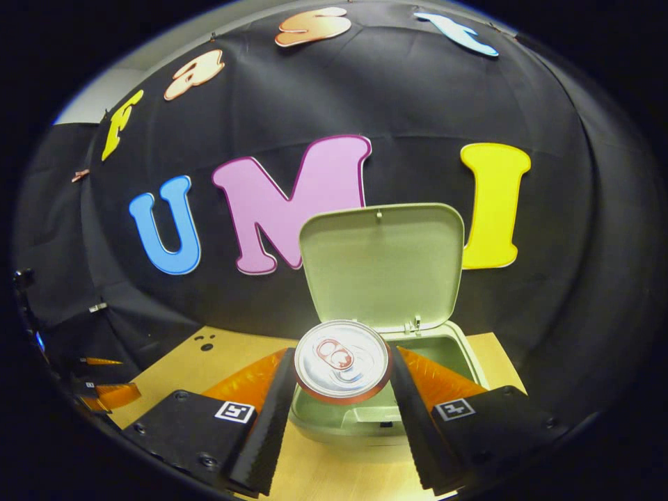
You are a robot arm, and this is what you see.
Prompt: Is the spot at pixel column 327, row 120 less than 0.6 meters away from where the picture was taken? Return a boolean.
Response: True

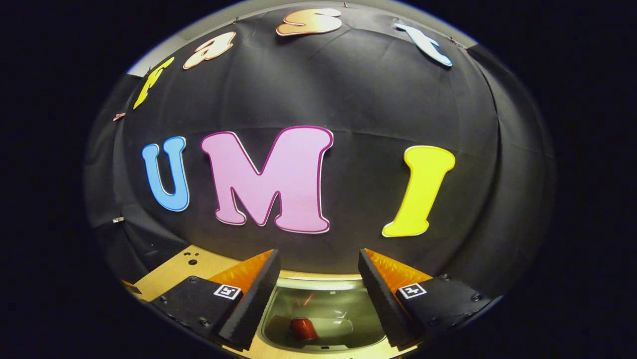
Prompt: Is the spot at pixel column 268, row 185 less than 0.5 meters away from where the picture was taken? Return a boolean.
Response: True

